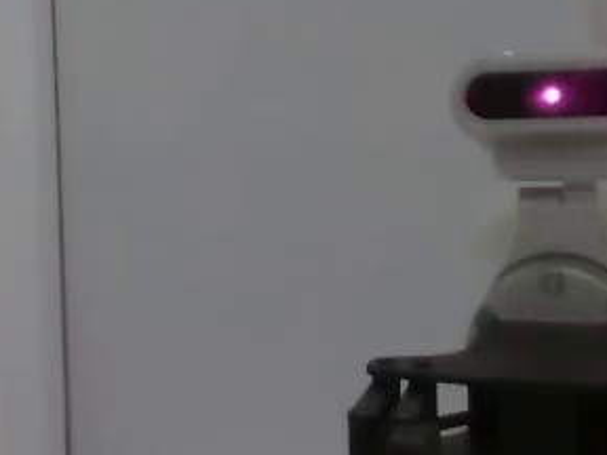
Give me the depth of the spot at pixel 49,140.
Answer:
874 millimeters
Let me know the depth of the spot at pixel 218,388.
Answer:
859 millimeters
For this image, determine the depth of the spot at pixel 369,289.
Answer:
824 millimeters
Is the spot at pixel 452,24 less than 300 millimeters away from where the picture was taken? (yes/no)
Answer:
no
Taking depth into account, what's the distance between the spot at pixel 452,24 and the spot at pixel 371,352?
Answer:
215 millimeters
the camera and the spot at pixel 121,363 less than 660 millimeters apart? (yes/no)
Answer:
no
